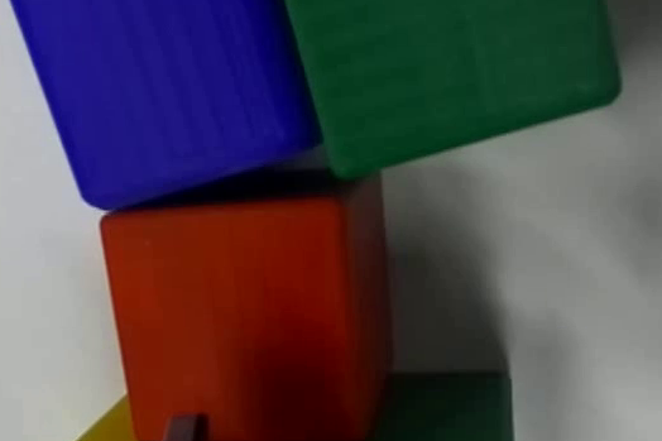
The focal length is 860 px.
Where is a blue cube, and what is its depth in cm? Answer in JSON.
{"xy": [147, 1], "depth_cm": 15.6}
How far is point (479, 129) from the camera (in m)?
0.149
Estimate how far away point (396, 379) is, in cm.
21.3
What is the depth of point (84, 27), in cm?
16.0
